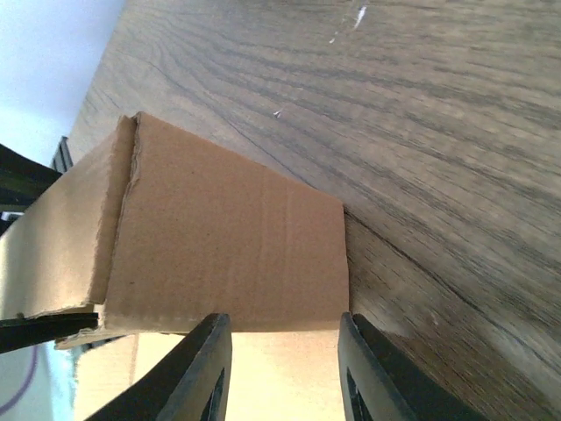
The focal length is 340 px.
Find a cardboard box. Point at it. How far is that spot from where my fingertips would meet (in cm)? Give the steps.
Where the fingertips would meet: at (284, 334), depth: about 9.5 cm
Cardboard box: at (166, 230), depth: about 8.5 cm
Forward = object depth - fingertip depth = 8.5 - 9.5 = -1.0 cm
Right of the fingertips: about -2.9 cm
Down from the fingertips: about -3.0 cm
Straight-line distance = sqrt(forward^2 + right^2 + down^2) = sqrt((-1.0)^2 + (-2.9)^2 + (-3.0)^2) = 4.3 cm
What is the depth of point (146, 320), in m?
0.077
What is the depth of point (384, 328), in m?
0.123
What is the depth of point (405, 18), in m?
0.150
